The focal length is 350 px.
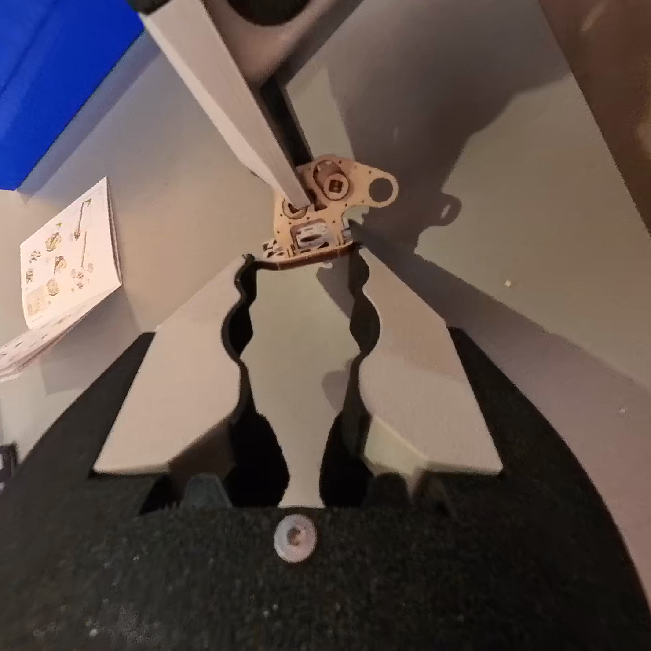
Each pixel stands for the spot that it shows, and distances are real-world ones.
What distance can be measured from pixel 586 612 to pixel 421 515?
0.072 ft

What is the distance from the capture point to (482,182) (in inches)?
5.36

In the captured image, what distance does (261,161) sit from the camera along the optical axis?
0.341 feet

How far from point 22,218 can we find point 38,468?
40.5 cm

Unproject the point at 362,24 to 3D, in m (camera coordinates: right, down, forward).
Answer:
(0.017, -0.140, 0.153)

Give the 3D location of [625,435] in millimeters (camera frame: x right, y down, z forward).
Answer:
(95, 34, 124)

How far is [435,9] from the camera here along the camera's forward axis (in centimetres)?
13.8

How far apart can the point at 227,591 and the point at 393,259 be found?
0.433 ft

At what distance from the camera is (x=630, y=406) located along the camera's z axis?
122 mm

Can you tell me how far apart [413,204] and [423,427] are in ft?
0.347

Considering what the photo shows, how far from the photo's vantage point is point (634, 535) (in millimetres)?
126

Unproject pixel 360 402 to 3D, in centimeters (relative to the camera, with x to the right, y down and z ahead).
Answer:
(0.7, 1.5, 7.7)

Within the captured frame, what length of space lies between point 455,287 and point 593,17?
13.8 centimetres

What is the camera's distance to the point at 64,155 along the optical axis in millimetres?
290

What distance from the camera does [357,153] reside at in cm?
15.9

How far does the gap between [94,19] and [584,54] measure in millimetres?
288

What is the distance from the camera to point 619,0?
0.482 ft

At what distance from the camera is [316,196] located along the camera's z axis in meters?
0.122
